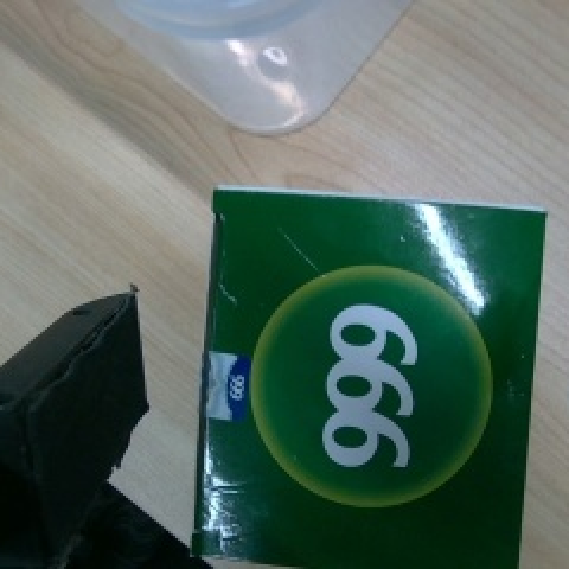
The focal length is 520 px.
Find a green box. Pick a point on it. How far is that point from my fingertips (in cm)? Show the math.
Where the fingertips would meet: at (352, 314), depth ≈ 11.2 cm
Green box: at (373, 292), depth ≈ 11.1 cm
Ahead = object depth - fingertip depth = 11.1 - 11.2 = -0.1 cm
Right of the fingertips ≈ 0.4 cm
Down from the fingertips ≈ -0.5 cm
Total distance = √(ahead² + right² + down²) = √((-0.1)² + 0.4² + (-0.5)²) = 0.6 cm
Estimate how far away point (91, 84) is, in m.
0.20
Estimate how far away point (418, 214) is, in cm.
11.2
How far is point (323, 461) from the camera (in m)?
0.11
